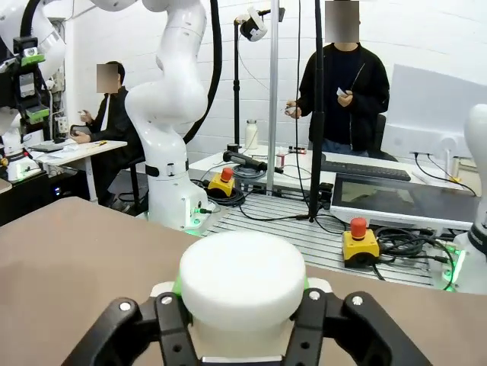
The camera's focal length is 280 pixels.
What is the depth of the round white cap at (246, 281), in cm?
10.7
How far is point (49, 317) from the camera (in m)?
0.255
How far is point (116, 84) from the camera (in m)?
2.019
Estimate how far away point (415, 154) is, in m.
0.986
